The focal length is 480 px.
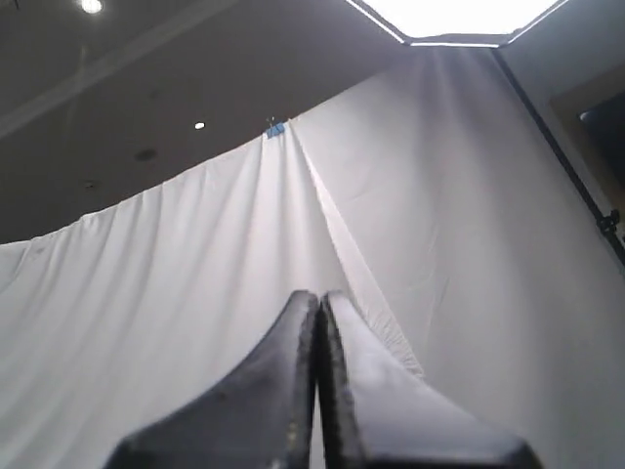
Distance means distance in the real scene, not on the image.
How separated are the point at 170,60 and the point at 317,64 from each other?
2.463 ft

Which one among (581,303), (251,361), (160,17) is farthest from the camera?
(160,17)

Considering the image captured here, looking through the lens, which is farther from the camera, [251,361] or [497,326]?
[497,326]

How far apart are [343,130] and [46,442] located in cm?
75.5

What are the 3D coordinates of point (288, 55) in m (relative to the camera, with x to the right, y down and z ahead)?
(-0.118, -0.824, 2.486)

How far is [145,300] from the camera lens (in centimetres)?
85.0

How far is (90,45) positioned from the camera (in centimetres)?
233.8

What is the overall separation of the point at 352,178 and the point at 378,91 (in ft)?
0.68

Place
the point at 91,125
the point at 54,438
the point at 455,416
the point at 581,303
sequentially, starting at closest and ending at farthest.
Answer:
the point at 455,416
the point at 54,438
the point at 581,303
the point at 91,125

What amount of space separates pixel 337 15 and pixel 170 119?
106.4 cm

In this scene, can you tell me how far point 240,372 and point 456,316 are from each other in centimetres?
81.5

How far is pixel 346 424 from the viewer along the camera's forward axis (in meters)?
0.06

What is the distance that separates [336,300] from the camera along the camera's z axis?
0.356 ft

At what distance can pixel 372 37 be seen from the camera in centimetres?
247.7

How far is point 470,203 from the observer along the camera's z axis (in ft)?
2.93

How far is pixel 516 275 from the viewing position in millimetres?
861

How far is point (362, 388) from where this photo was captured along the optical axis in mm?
71

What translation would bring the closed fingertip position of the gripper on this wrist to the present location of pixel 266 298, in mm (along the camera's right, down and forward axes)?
(-78, 106, 688)

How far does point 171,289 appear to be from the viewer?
850 mm

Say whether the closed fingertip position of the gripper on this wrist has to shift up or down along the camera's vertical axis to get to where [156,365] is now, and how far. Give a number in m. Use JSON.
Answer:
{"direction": "down", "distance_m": 0.211}

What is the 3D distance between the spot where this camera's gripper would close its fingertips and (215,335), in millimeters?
709

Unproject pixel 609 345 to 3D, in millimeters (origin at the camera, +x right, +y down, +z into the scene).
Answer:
(546, 238, 889)

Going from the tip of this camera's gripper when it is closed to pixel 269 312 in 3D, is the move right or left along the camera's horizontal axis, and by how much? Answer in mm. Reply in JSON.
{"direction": "left", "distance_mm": 72}

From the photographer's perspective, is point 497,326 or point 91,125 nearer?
point 497,326

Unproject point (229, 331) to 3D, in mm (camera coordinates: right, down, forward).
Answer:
(-135, 190, 789)

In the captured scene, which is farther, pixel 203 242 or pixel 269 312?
pixel 203 242

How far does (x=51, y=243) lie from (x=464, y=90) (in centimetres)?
87.4
